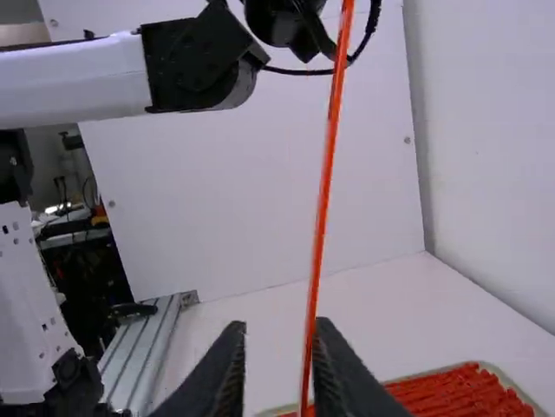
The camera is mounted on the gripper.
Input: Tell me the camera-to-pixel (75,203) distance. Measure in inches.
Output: 71.2
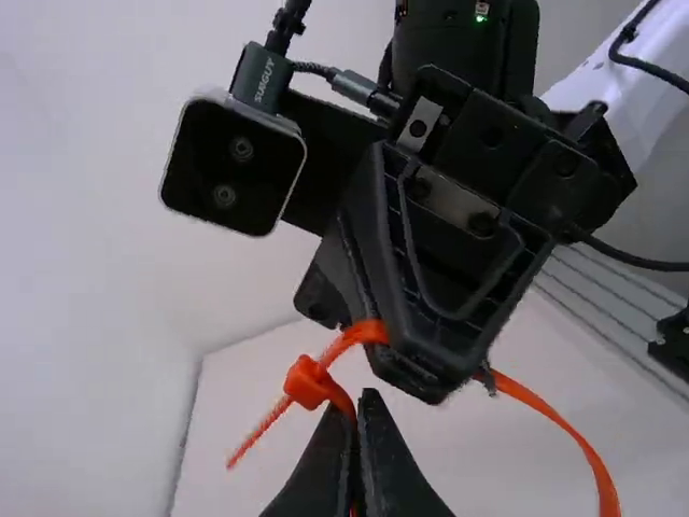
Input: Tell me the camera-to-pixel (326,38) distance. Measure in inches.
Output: 29.8
